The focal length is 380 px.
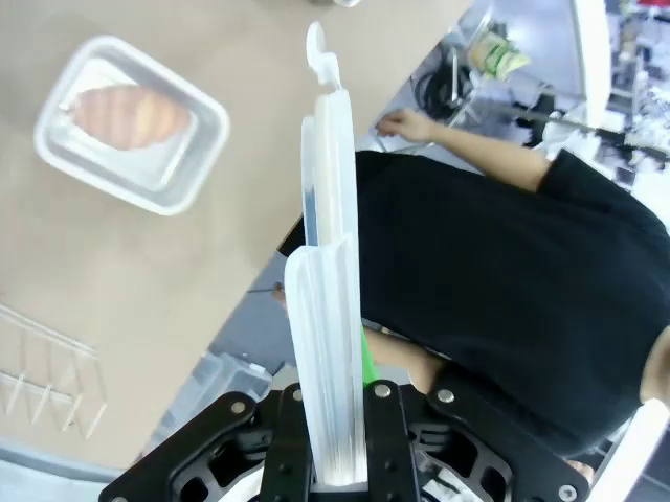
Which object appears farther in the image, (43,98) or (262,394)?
(262,394)

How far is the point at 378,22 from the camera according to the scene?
52.8 centimetres

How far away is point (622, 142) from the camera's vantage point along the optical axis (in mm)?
1350

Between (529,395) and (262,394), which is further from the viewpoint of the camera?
(262,394)

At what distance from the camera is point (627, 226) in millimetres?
452

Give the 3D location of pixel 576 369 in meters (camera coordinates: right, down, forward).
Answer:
(0.329, 0.150, 0.433)

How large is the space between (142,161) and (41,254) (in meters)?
0.16

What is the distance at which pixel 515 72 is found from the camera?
2373 millimetres

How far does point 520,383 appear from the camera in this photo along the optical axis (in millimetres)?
468

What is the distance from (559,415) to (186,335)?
54.3 cm

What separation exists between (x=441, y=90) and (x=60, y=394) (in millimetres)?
2254

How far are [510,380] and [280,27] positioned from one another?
56.9 centimetres

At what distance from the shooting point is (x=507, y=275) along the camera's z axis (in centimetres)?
50.7

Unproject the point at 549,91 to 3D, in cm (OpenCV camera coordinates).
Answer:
(137.6, -108.1, 201.6)

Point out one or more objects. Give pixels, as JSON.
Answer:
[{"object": "clear white-rimmed lid", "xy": [328, 261]}]

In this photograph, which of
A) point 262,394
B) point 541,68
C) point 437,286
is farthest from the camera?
point 541,68

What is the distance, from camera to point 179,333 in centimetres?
50.5

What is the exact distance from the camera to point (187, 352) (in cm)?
52.5
